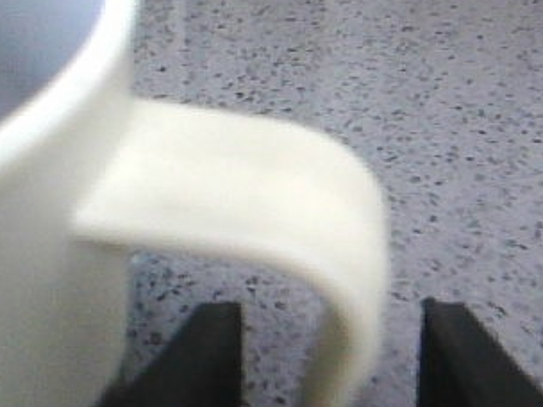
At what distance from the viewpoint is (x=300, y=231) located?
0.247 ft

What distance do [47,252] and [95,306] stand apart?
0.01 m

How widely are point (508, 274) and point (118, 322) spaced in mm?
120

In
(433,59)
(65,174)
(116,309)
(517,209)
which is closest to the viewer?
(65,174)

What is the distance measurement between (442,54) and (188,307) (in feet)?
0.40

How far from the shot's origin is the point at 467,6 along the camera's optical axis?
0.28 metres

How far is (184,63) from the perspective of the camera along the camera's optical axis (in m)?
0.25

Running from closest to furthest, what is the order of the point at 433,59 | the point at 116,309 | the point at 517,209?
1. the point at 116,309
2. the point at 517,209
3. the point at 433,59

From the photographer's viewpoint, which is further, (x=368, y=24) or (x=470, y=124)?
(x=368, y=24)

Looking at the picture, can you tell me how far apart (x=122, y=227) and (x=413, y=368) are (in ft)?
0.36

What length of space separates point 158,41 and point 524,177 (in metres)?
0.11

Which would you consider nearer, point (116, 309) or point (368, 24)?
point (116, 309)

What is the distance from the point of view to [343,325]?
0.08 m

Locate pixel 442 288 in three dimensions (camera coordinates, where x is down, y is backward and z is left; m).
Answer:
(0.018, -0.188, -0.037)

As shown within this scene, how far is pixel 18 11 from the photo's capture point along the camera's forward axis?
0.331 feet

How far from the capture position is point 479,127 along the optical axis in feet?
0.76

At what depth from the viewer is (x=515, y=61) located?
0.26m

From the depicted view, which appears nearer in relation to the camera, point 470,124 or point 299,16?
point 470,124

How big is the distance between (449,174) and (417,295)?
0.141 ft

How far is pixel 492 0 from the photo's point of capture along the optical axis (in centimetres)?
28.6

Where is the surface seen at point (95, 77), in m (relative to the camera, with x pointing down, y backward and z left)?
(-0.010, -0.069, 0.014)

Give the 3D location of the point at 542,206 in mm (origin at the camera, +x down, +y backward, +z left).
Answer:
(1, -209, -65)

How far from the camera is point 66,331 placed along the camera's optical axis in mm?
80
